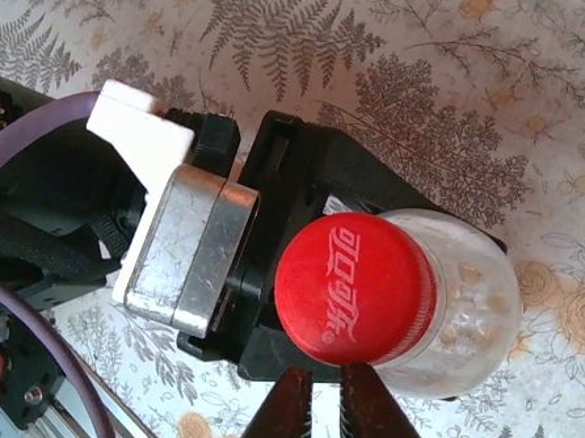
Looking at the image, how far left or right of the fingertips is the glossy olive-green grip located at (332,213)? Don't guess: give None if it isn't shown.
None
the red cap located at (353,289) less than 36 millimetres from the end effector fingertips
Don't guess: give None if it isn't shown.
Yes.
